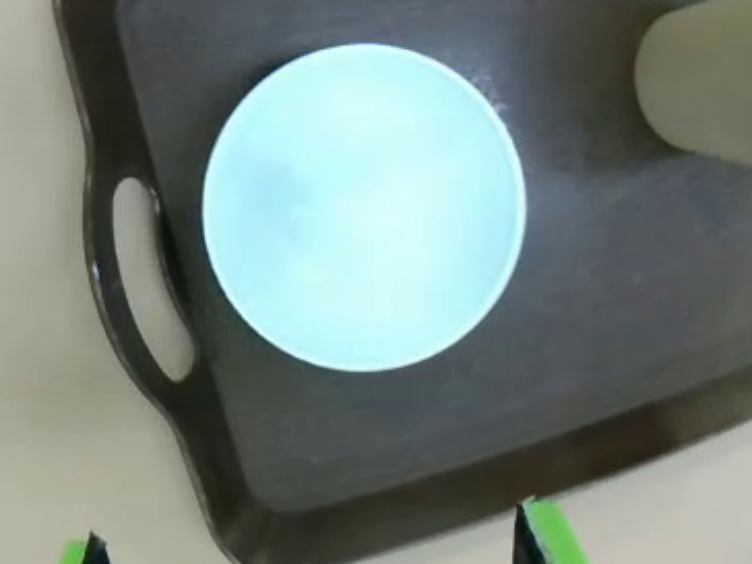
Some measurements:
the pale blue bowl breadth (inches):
4.5
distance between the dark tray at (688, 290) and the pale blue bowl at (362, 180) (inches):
7.3
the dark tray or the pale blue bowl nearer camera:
pale blue bowl
